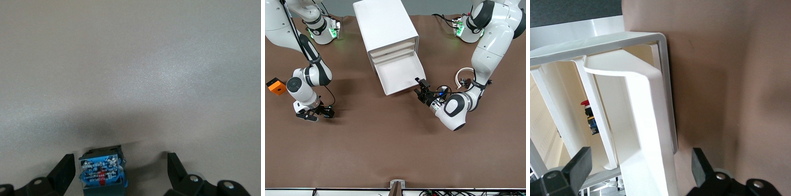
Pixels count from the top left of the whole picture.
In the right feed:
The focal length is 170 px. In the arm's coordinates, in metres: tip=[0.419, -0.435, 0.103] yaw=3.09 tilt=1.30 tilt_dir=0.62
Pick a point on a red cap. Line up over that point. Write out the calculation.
Red cap: pixel (589, 117)
Going straight down, the gripper lands at: (663, 149)
Offset right in the picture ≈ -0.186 m
Offset up in the picture ≈ -0.122 m (measured parallel to the ground, though from here the point appears above the landing spot)
Picture right, in the arm's axes = (cos(yaw), sin(yaw)) = (cos(3.09), sin(3.09)) = (-0.999, 0.052)
Picture up, in the arm's axes = (-sin(yaw), cos(yaw)) = (-0.052, -0.999)
Move = offset right × picture right + offset up × picture up = -0.186 × (-0.999, 0.052) + (-0.122) × (-0.052, -0.999) = (0.192, 0.112) m
Target = tip + move = (0.419, -0.435) + (0.192, 0.112) = (0.611, -0.323) m
Length of the move = √(0.192² + 0.112²) = 0.222 m
Lined up before the move (within 0.02 m)? 0.222 ≥ 0.02, so no
